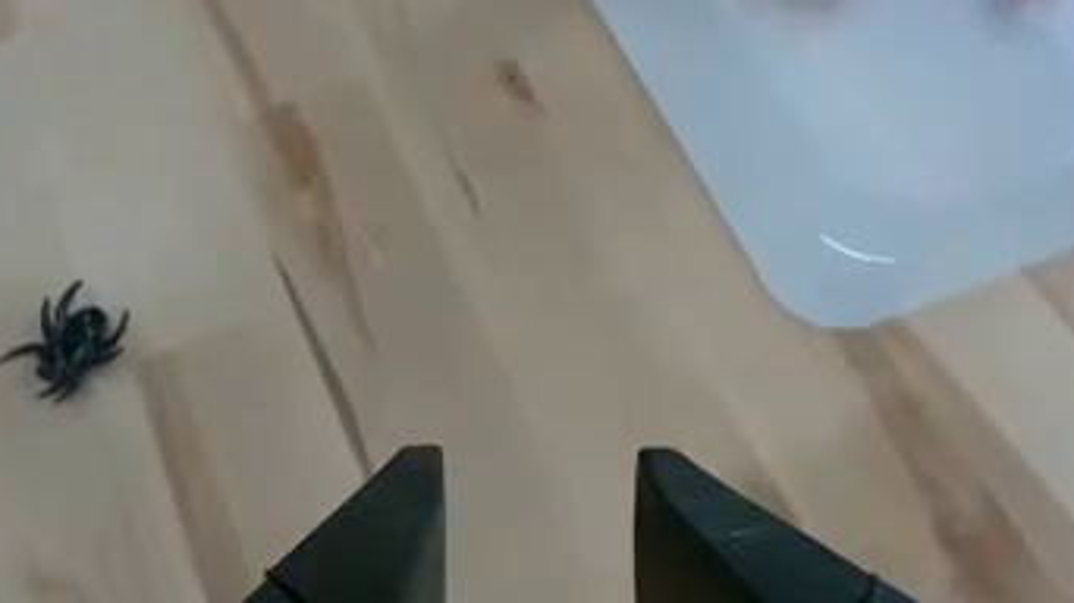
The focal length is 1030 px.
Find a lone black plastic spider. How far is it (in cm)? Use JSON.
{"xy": [61, 340], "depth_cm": 26.3}
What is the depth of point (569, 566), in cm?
23.1
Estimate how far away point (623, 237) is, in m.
0.272
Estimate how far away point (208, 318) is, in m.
0.266
